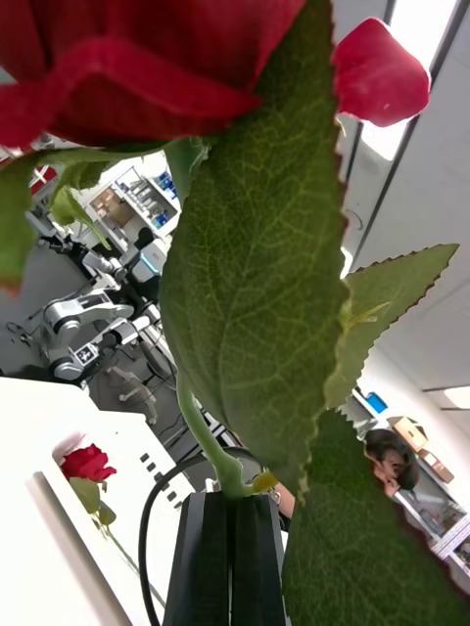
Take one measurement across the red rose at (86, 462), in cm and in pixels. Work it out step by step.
Actual size ≈ 5.5 cm
Edges: (81, 449), (93, 480)
Apparent size = √((93 - 81)² + (480 - 449)²) = 33 px
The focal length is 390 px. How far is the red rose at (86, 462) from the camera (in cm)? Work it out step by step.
Depth = focal length · actual size / apparent size = 390 · 5.5 / 33 = 65.0 cm
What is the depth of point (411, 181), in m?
2.734
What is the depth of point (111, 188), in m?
6.492
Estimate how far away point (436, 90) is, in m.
2.079
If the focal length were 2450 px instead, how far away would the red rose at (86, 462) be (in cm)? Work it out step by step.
Depth = focal length · actual size / apparent size = 2450 · 5.5 / 33 = 408.3 cm
